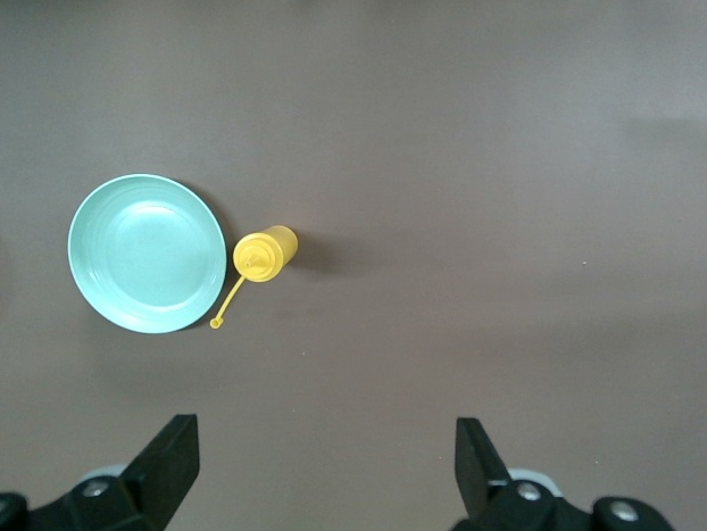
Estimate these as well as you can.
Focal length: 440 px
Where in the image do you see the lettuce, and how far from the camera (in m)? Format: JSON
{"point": null, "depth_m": null}

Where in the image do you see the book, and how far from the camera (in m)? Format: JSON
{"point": null, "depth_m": null}

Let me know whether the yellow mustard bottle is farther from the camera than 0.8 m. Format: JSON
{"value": false}

